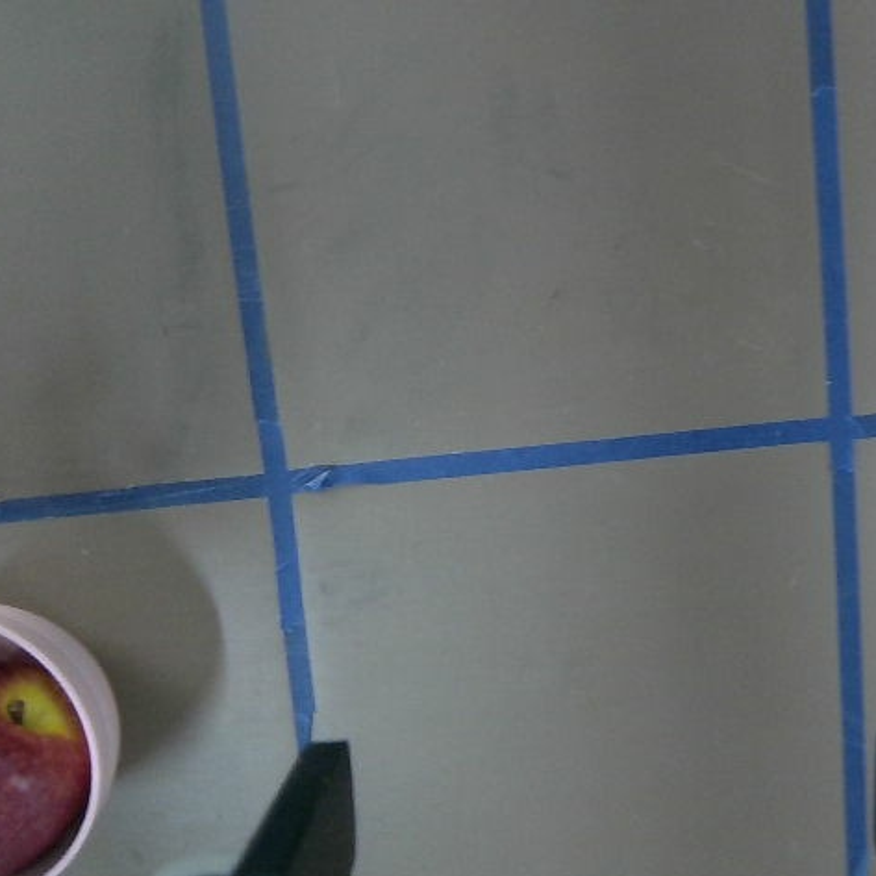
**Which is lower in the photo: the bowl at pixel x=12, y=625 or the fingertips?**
The fingertips

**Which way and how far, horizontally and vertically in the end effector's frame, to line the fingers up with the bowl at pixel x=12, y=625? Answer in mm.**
Left 208 millimetres and down 23 millimetres

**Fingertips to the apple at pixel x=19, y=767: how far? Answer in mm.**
254 millimetres

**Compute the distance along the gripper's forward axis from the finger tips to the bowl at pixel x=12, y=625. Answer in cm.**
15.0 centimetres

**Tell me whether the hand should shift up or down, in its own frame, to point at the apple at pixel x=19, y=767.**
Down

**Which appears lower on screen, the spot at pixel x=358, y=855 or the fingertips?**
The spot at pixel x=358, y=855

